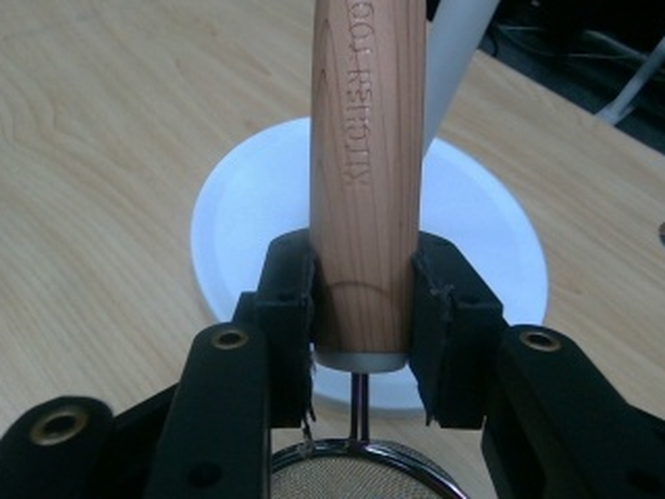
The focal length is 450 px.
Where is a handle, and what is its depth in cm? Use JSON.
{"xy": [366, 86], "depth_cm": 8.8}
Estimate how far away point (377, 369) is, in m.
0.09
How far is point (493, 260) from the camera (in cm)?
26.5
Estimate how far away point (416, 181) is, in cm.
9.5
